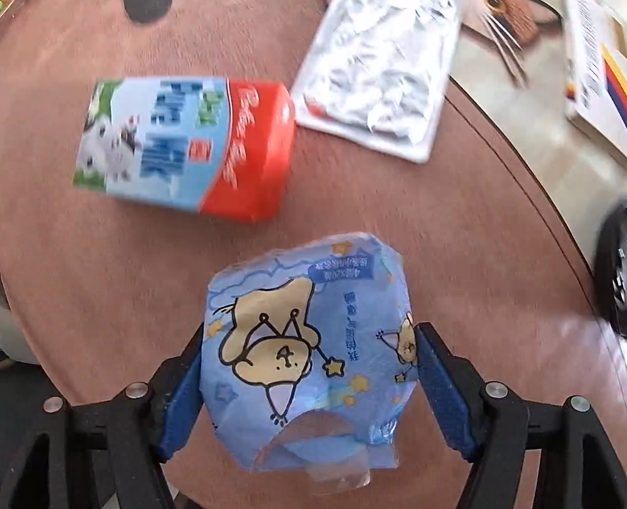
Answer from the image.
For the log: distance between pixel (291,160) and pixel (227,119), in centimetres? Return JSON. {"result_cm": 4.9}
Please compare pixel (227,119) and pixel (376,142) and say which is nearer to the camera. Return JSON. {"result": "pixel (227,119)"}
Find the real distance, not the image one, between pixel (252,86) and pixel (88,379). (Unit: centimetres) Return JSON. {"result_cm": 20.0}
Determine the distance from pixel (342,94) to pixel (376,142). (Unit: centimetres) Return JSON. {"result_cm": 3.0}
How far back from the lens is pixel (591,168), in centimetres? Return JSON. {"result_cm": 15.2}
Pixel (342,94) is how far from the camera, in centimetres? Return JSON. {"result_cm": 14.7}
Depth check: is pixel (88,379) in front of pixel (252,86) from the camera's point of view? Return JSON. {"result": false}
